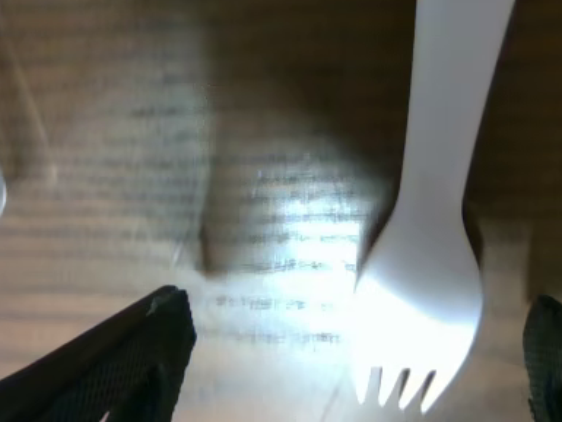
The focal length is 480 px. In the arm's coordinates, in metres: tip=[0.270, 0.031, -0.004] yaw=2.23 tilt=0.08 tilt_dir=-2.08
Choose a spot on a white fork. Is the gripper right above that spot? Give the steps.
White fork: pixel (419, 289)
Where the gripper would land: (351, 322)
Offset right in the image ≈ 0.012 m
Offset up in the image ≈ 0.009 m
Image right, in the arm's axes = (cos(yaw), sin(yaw)) = (cos(2.23), sin(2.23)) = (-0.612, 0.790)
Image up, in the arm's axes = (-sin(yaw), cos(yaw)) = (-0.790, -0.612)
Move = offset right · image right + offset up · image up = 0.012 · (-0.612, 0.790) + 0.009 · (-0.790, -0.612) = (-0.014, 0.004) m
Target = tip + move = (0.270, 0.031) + (-0.014, 0.004) = (0.256, 0.035) m
Distance to move = √((-0.014)² + 0.004²) = 0.015 m
Lined up (within 0.02 m)? 0.015 < 0.02, so yes
